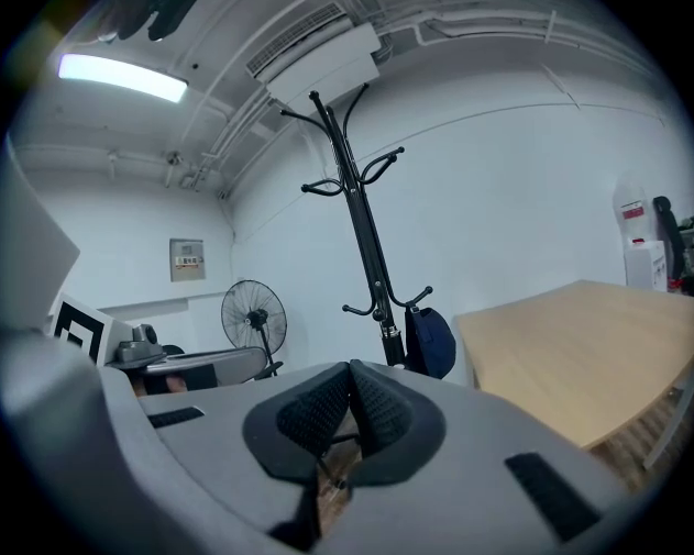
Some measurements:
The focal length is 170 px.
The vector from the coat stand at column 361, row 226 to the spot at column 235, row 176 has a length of 2.8 m.
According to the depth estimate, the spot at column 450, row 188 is 1.0 m from the camera.
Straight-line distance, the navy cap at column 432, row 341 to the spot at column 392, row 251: 1.0 m.
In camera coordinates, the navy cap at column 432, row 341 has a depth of 0.4 m.
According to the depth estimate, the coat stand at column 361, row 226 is 0.4 m from the camera.
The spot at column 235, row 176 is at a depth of 2.1 m.
